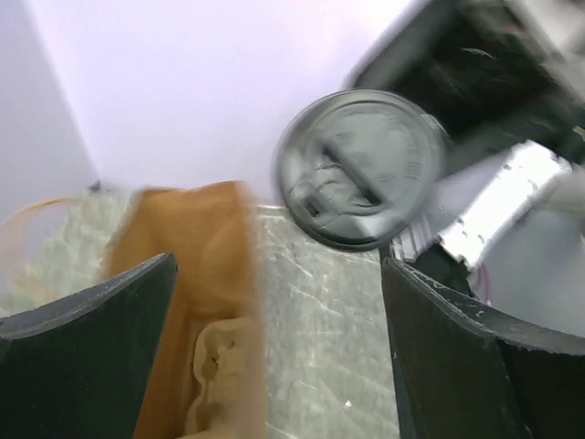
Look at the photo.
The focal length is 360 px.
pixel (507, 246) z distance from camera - 78.0 cm
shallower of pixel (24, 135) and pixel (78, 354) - Pixel (78, 354)
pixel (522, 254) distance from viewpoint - 76.4 cm
